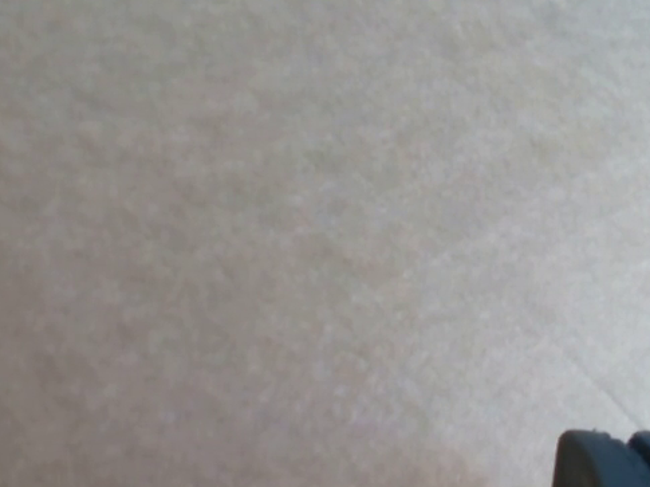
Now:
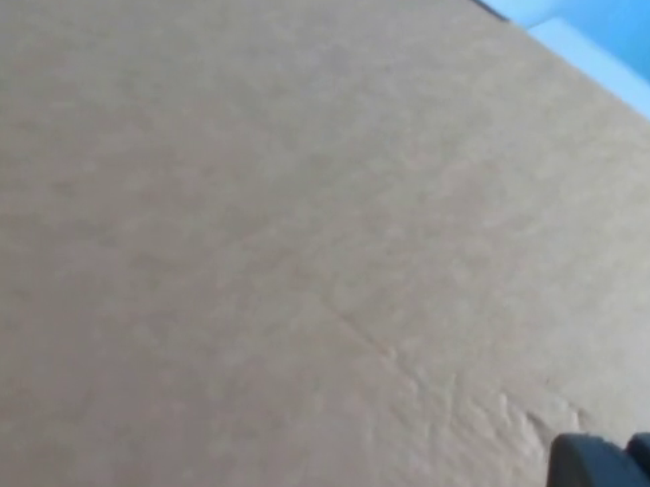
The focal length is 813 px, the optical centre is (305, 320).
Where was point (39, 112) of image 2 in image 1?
out of view
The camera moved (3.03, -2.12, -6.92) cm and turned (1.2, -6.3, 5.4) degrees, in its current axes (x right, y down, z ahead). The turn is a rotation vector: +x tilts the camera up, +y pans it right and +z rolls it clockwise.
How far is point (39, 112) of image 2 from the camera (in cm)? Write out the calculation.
In image 1: out of view, so can't triangulate
Depth ≈ 45.9 cm
